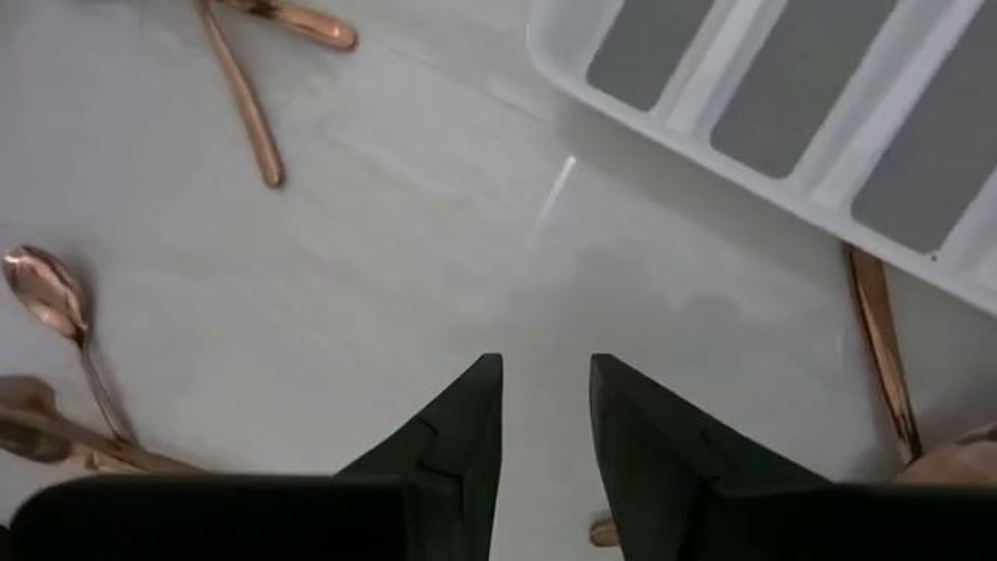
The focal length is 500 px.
- Across the image, toward the copper utensil at (260, 137), which way does the spoon at (47, 289) need to go? Left or right?
- Right
- How far should the utensil handle at (866, 273) move left/right, up/down and forward/back, in the camera's frame, to reach where the copper utensil at (260, 137) is? Give it in cm. Roughly is fine.
- Left 26 centimeters, up 7 centimeters and forward 6 centimeters
- would the gripper's fingertips end up short of the spoon at (47, 289) after going 12 centimeters forward? True or false?
- True
- Moving the copper utensil at (260, 137) toward the spoon at (47, 289): up or down, as seen in the picture?
- Down
